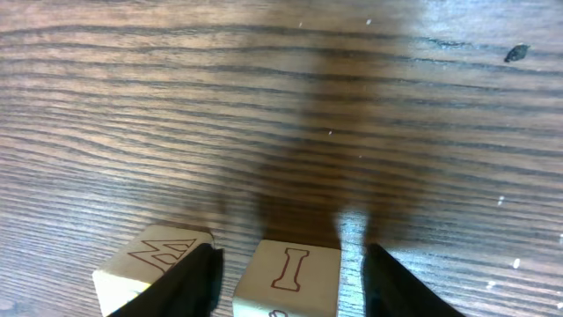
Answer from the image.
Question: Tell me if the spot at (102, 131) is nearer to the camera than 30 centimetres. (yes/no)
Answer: Yes.

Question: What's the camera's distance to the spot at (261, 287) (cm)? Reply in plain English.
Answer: The spot at (261, 287) is at a depth of 8.6 centimetres.

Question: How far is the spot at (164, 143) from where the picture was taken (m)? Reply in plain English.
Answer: The z-distance from the camera to the spot at (164, 143) is 0.108 metres.

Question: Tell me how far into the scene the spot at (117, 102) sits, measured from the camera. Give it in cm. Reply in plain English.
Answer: The range from the camera to the spot at (117, 102) is 10.8 centimetres.

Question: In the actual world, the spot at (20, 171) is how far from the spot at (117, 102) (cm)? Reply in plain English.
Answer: The real-world distance between the spot at (20, 171) and the spot at (117, 102) is approximately 7.2 centimetres.

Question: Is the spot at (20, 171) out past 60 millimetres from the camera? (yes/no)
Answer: Yes.

